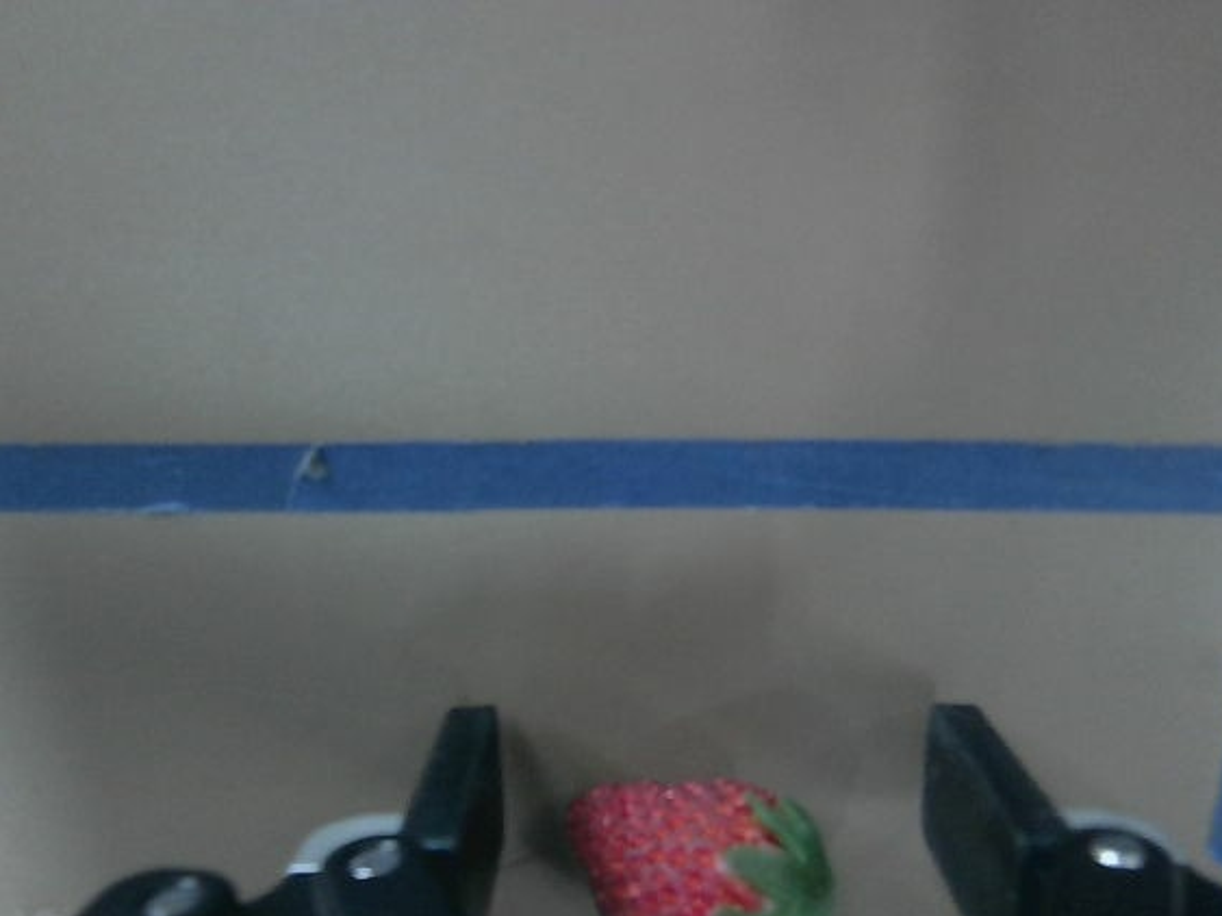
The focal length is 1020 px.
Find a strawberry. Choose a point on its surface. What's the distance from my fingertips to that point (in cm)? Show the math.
Where the fingertips would meet: pixel (713, 763), depth ≈ 15.9 cm
Strawberry: pixel (713, 884), depth ≈ 12.8 cm
Forward = object depth - fingertip depth = 12.8 - 15.9 = -3.1 cm
Right of the fingertips ≈ -0.2 cm
Down from the fingertips ≈ 0.8 cm
Straight-line distance = √(forward² + right² + down²) = √((-3.1)² + (-0.2)² + 0.8²) = 3.2 cm
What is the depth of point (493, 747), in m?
0.15
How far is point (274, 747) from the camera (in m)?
0.15
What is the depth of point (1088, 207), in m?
0.13
